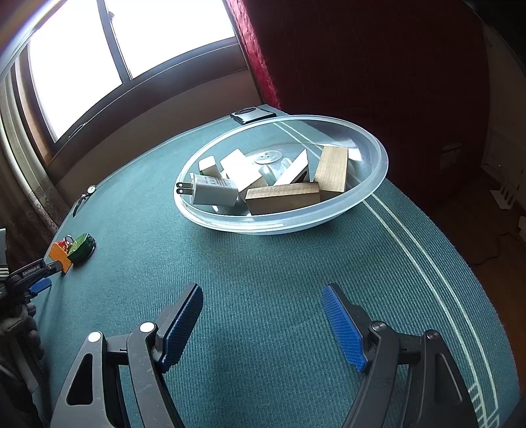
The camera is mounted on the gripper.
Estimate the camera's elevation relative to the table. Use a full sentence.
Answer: The camera is 12.4 cm above the table.
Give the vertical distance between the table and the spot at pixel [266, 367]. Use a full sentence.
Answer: The spot at pixel [266, 367] is 0.0 cm above the table.
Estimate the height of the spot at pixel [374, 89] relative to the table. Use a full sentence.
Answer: Measured up from the table, the spot at pixel [374, 89] is at 2.0 cm.
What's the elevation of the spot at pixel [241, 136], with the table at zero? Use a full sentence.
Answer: Measured up from the table, the spot at pixel [241, 136] is at 2.5 cm.
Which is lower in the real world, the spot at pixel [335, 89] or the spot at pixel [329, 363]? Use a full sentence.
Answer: Of the spot at pixel [335, 89] and the spot at pixel [329, 363], the spot at pixel [329, 363] is lower.
